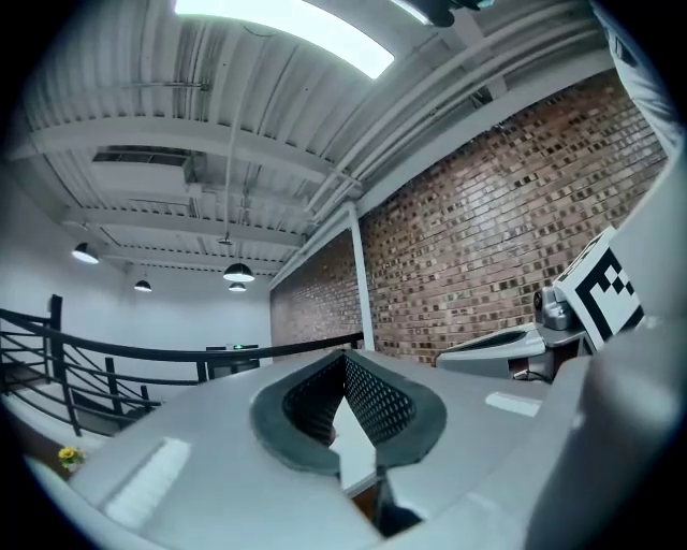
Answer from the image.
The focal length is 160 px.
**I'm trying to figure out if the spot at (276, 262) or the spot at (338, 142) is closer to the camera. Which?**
spot at (338, 142)

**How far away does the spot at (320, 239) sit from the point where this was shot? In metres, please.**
2.9

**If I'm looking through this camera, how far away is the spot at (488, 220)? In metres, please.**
0.9

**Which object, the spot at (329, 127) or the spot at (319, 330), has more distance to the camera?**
spot at (319, 330)

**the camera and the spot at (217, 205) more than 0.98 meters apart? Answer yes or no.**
yes

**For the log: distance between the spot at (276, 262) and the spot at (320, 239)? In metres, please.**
2.7

